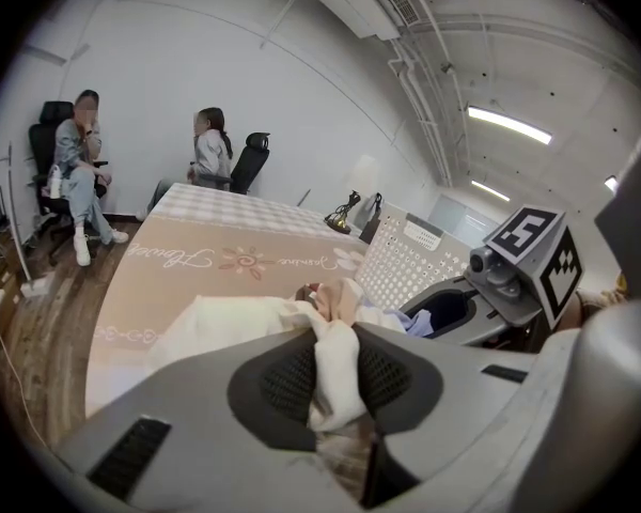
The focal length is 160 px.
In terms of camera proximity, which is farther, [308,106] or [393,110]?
[393,110]

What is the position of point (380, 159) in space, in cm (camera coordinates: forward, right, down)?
(245.7, 106.0, -170.8)

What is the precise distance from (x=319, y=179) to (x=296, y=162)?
0.425 metres

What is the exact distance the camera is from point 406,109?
2060 millimetres

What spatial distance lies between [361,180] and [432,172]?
16.832ft

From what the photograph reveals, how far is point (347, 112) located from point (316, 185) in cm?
108.0

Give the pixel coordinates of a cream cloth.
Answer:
(333,348)

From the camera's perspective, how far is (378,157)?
7.849 ft

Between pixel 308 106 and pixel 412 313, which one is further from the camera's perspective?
pixel 308 106

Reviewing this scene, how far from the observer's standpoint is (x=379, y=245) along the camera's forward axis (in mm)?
346

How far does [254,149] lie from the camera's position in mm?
1150

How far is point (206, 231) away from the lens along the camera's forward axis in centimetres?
33.3

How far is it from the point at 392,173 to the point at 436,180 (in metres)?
3.082

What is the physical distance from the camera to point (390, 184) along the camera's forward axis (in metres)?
2.993

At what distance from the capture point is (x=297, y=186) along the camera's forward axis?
75.31 inches

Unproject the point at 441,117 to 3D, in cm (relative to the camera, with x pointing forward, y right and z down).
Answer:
(220.5, 260.2, -299.0)

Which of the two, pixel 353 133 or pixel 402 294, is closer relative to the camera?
pixel 402 294

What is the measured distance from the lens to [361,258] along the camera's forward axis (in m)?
0.584
